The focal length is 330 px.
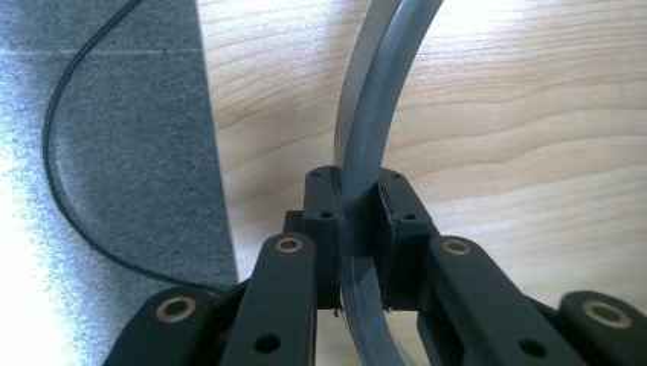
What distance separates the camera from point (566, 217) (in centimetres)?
17.2

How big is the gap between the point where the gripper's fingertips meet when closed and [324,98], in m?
0.044

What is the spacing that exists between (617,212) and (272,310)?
0.673ft

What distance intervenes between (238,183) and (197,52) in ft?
2.126

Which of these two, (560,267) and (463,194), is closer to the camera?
(463,194)

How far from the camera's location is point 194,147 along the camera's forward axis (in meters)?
0.731

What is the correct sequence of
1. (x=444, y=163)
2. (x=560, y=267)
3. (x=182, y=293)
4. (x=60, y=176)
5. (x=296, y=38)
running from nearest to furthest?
(x=182, y=293)
(x=296, y=38)
(x=444, y=163)
(x=560, y=267)
(x=60, y=176)

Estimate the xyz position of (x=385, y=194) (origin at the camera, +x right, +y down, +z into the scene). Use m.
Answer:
(0.017, 0.003, 0.090)

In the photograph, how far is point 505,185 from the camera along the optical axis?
0.160 metres

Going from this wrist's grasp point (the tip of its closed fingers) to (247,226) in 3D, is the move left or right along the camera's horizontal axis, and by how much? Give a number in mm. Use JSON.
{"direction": "left", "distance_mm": 43}

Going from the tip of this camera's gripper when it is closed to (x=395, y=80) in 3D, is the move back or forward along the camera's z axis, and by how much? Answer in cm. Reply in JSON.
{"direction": "back", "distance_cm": 2.8}

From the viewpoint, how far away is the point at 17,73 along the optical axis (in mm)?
638

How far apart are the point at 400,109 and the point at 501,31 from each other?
5.3cm

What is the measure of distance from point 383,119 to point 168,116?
2.366 feet

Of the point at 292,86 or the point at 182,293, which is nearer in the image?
the point at 182,293

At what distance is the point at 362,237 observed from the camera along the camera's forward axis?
0.310 feet

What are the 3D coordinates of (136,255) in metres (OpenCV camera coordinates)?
(-0.438, 0.170, 0.771)

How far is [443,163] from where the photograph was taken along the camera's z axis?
0.152m

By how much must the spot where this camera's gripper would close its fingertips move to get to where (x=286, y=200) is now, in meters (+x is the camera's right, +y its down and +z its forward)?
(-0.026, 0.006, 0.032)

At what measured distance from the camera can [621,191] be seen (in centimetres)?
17.3

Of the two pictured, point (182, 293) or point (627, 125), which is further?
point (627, 125)

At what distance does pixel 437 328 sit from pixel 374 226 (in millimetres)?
31

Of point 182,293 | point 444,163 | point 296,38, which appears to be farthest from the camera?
point 444,163

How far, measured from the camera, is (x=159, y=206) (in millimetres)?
752

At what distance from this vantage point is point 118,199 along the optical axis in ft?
2.402

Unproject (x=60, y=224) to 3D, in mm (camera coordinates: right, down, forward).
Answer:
(-582, 93, 725)

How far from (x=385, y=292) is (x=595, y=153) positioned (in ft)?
0.495
